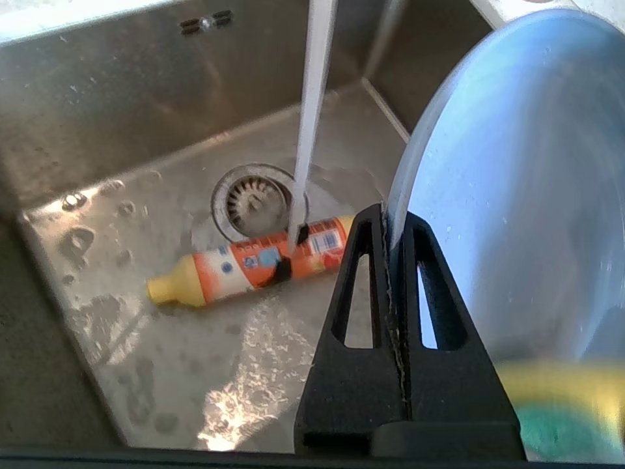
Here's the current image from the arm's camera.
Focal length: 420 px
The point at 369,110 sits 0.60 m from the camera.
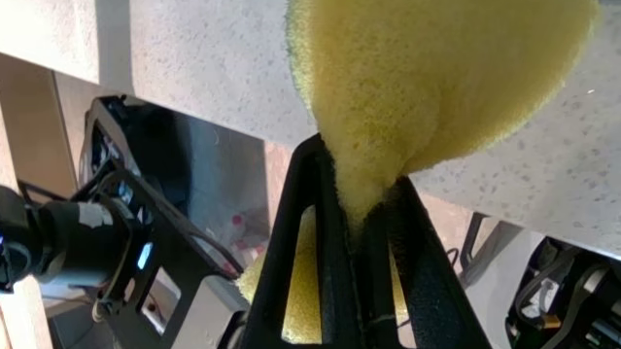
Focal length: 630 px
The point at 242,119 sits 0.44 m from the camera.
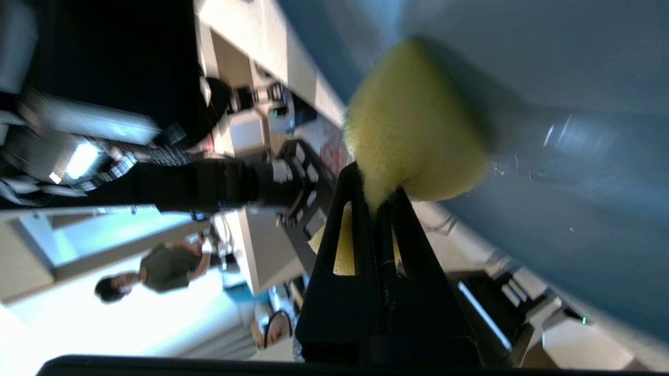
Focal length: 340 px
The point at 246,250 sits 1.57 m from the camera.
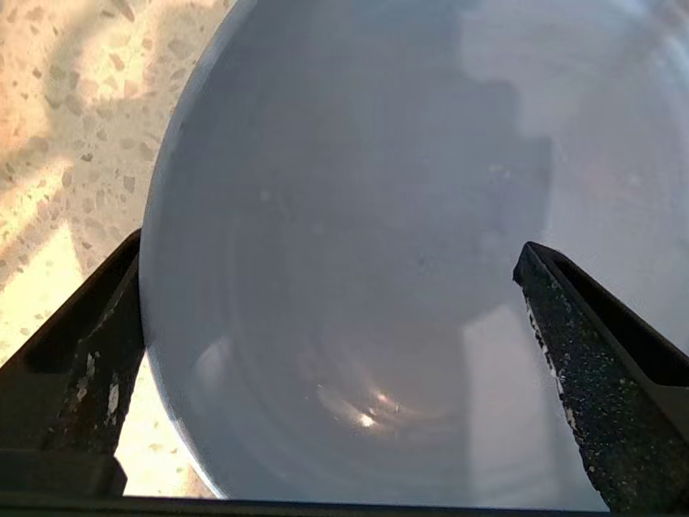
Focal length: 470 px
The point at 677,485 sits 0.08 m from the camera.
